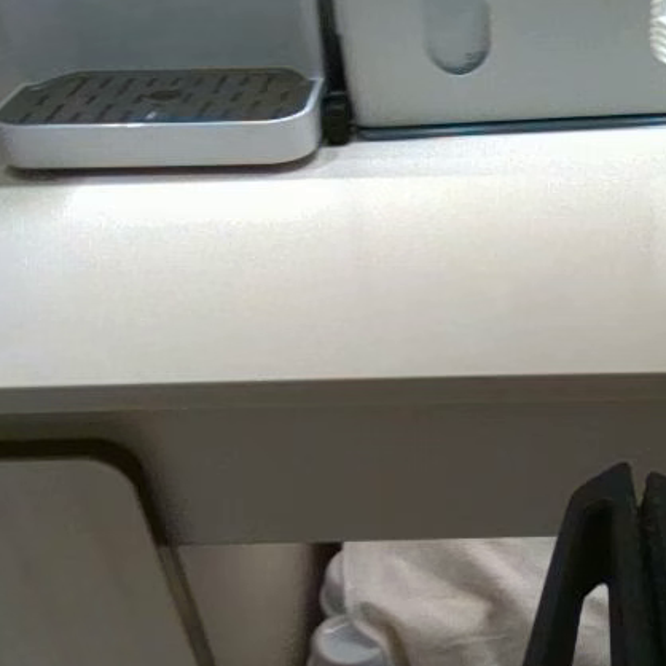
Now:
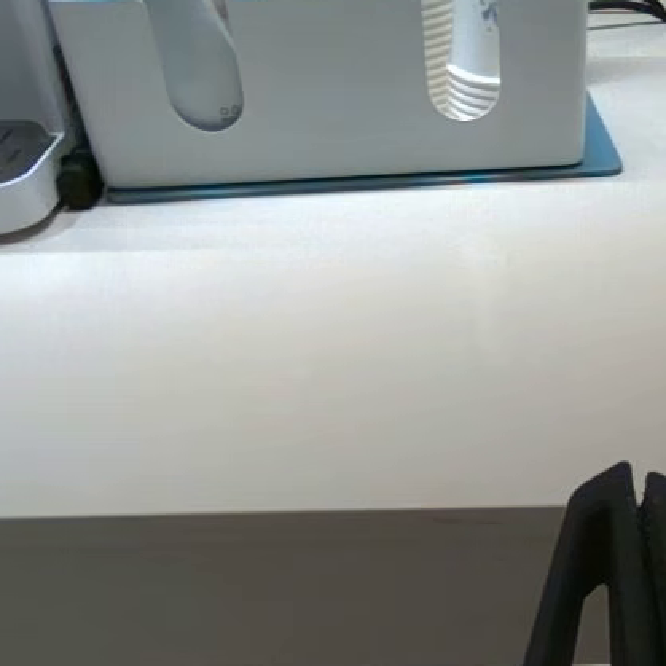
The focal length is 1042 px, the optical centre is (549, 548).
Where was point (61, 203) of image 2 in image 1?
[323, 138]
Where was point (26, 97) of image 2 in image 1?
[289, 47]
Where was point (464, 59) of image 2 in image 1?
out of view
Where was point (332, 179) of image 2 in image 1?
[554, 120]
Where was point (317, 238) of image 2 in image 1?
[557, 168]
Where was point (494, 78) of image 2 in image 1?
out of view
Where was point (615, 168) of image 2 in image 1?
out of view
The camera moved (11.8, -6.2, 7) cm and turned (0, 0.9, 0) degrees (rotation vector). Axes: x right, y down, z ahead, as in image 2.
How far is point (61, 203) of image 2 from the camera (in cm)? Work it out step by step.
In image 1: (323, 138)
Lens distortion: small
Corrected for the turn = (323, 138) rotated by (0, -0.9, 0) degrees = (306, 137)
Shift in x = 306 − 61 = 245 px
Pixels from centre = 306 − 549 = -243 px
Depth = (focal length × move right − pixels from centre × move ahead) ÷ shift = (1042 × 11.8 − (-243) × 7) ÷ 245 = (12295.6 − (-1701)) ÷ 245 = 13996.6 ÷ 245 = 57.1 cm
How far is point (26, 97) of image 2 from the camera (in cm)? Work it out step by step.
In image 1: (289, 47)
Lens distortion: small
Corrected for the turn = (289, 47) rotated by (0, -0.9, 0) degrees = (272, 45)
Shift in x = 272 − 26 = 246 px
Pixels from centre = 272 − 549 = -277 px
Depth = (focal length × move right − pixels from centre × move ahead) ÷ shift = (1042 × 11.8 − (-277) × 7) ÷ 246 = (12295.6 − (-1939)) ÷ 246 = 14234.6 ÷ 246 = 57.9 cm
